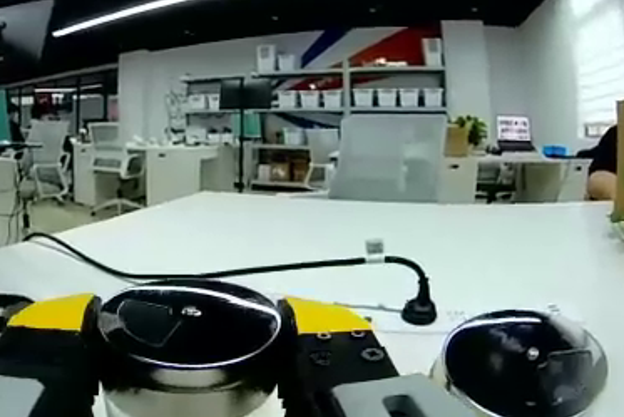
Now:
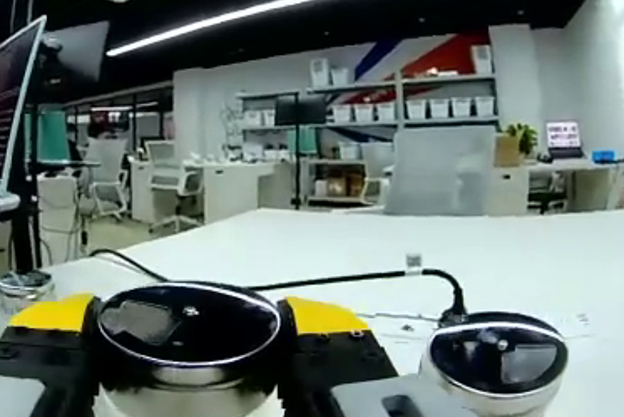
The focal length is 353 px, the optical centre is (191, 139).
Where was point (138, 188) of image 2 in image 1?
[79, 170]
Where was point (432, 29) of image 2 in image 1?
[383, 20]
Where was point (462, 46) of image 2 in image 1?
[413, 38]
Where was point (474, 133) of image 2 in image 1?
[422, 122]
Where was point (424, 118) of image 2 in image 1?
[371, 106]
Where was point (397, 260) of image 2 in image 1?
[355, 246]
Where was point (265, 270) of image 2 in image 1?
[214, 256]
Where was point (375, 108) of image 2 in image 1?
[321, 94]
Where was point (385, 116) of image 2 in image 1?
[331, 103]
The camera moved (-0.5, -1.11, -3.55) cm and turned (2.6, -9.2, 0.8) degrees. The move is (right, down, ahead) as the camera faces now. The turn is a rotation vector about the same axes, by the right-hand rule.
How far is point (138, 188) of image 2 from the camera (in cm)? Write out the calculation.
Same point in image 1: (79, 170)
Lens distortion: small
Without the rotation = (79, 170) rotated by (-2.6, 9.2, -0.8) degrees = (139, 186)
Shift in y = 186 − 188 = -2 px, too small to triangulate
Depth by eye ≈ 407.9 cm
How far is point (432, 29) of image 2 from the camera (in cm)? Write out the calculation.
Same point in image 1: (383, 20)
Lens distortion: too large to triangulate
Depth by eye ≈ 403.0 cm
